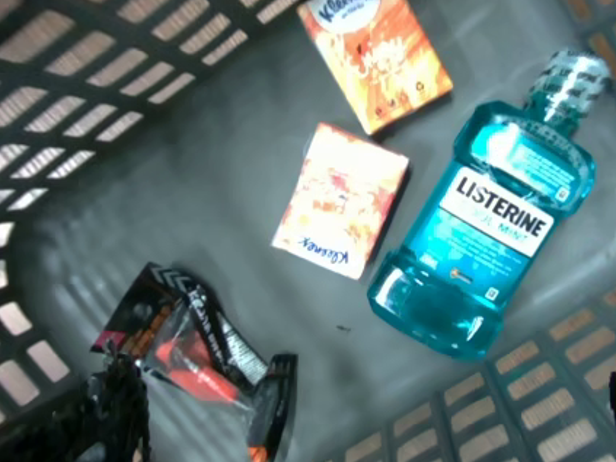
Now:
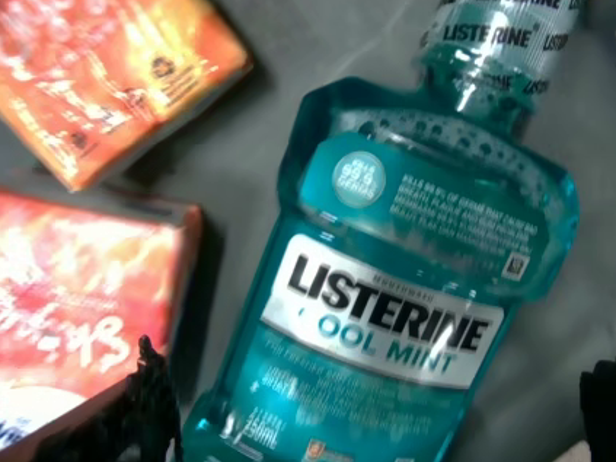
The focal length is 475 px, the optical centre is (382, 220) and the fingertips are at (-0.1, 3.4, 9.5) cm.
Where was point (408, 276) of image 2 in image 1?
[513, 191]
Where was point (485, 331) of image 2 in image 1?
[543, 227]
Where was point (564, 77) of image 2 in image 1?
[597, 115]
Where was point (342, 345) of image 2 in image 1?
[477, 221]
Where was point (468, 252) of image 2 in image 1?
[542, 183]
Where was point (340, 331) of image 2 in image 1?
[477, 213]
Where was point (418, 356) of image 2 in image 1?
[511, 232]
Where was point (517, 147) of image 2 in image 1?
[569, 140]
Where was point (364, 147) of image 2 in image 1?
[503, 131]
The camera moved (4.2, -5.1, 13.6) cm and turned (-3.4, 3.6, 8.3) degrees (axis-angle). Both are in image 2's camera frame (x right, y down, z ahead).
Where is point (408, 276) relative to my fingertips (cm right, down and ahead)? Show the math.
Same point in image 1: (513, 191)
Lens distortion: small
Without the rotation = (513, 191) rotated by (3.4, -3.6, -8.3) degrees = (475, 147)
Disparity in y = 147 - 276 = -129 px
Pixels from centre = 147 - 220 = -73 px
Depth = (focal length × move down - pixels from centre × move ahead) / disparity = (475 × (-5.1) - (-73) × 13.6) / (-129) = (-2422.5 - (-992.8)) / (-129) = -1429.7 / (-129) = 11.1 cm
Right of the camera = (x - centre x) × depth / focal length = (408 - 382) × 11.1 / 475 = 0.6 cm
Down from the camera = (y - centre y) × depth / focal length = (276 - 220) × 11.1 / 475 = 1.3 cm
Offset = (right, down, depth) - fingertips = (0.6, 1.3, 11.1) - (-0.1, 3.4, 9.5) = (0.7, -2.1, 1.6) cm
Would closing now pinch that exact spot? no
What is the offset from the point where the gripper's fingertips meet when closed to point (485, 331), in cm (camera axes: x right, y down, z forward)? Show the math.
Same point in image 1: (543, 227)
Lens distortion: small
Without the rotation = (543, 227) rotated by (3.4, -3.6, -8.3) degrees = (508, 178)
Disparity in y = 178 - 331 = -153 px
Pixels from centre = 178 - 220 = -42 px
Depth = (focal length × move down - pixels from centre × move ahead) / disparity = (475 × (-5.1) - (-42) × 13.6) / (-153) = (-2422.5 - (-571.2)) / (-153) = -1851.3 / (-153) = 12.1 cm
Right of the camera = (x - centre x) × depth / focal length = (485 - 382) × 12.1 / 475 = 2.6 cm
Down from the camera = (y - centre y) × depth / focal length = (331 - 220) × 12.1 / 475 = 2.8 cm
Offset = (right, down, depth) - fingertips = (2.6, 2.8, 12.1) - (-0.1, 3.4, 9.5) = (2.7, -0.6, 2.6) cm
Would closing now pinch that exact spot? no
